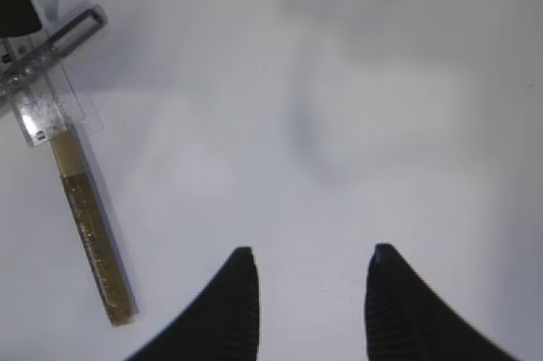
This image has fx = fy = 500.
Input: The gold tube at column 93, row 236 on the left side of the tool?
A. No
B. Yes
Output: B
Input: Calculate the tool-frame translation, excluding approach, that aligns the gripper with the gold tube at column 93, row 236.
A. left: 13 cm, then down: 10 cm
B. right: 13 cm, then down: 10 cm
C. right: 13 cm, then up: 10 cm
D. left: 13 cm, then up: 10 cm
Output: A
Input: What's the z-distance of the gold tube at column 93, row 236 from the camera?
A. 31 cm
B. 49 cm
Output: A
